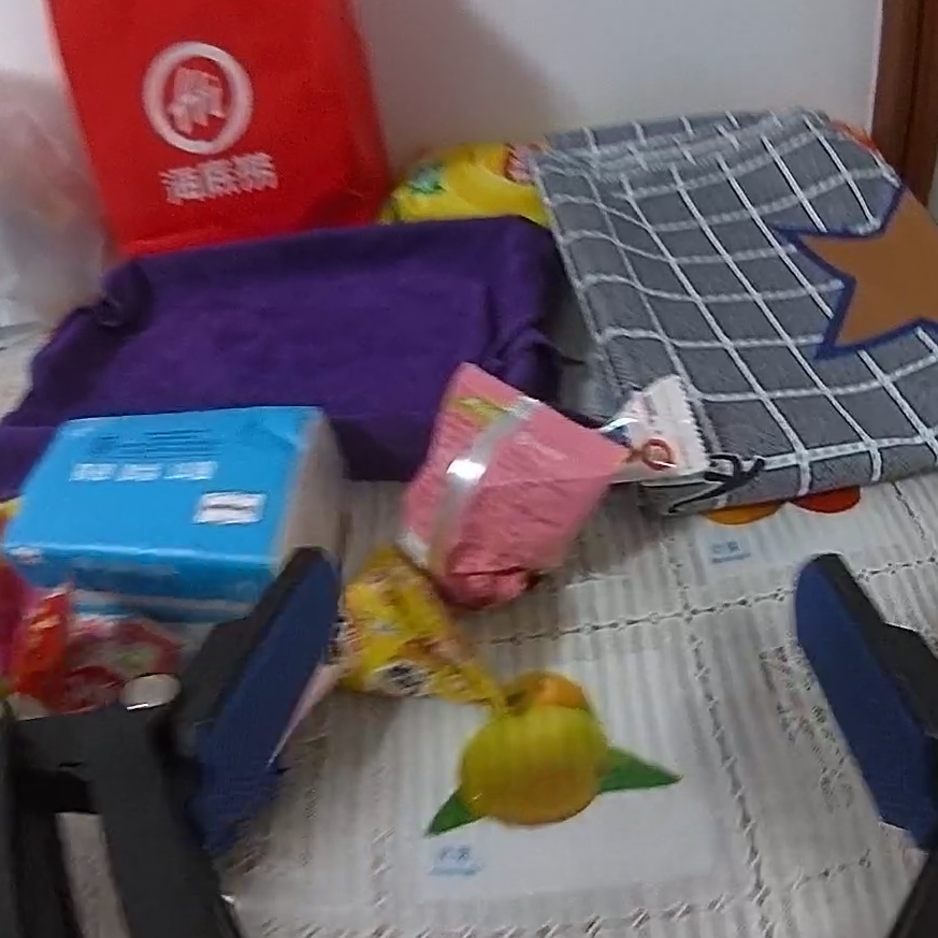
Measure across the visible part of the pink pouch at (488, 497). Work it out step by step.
Real span ≈ 6.3 cm
Edge pixels: (424, 462), (569, 541)
Span in pixels = √((569 - 424)² + (541 - 462)²) = 165 px
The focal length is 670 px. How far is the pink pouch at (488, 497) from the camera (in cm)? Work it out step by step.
Depth = focal length × real span / span in pixels = 670 × 6.3 / 165 = 25.6 cm
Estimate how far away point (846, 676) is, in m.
0.086
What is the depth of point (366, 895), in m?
0.164
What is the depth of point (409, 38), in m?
0.488
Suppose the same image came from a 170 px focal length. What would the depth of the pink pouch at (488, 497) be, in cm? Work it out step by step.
Depth = focal length × real span / span in pixels = 170 × 6.3 / 165 = 6.5 cm
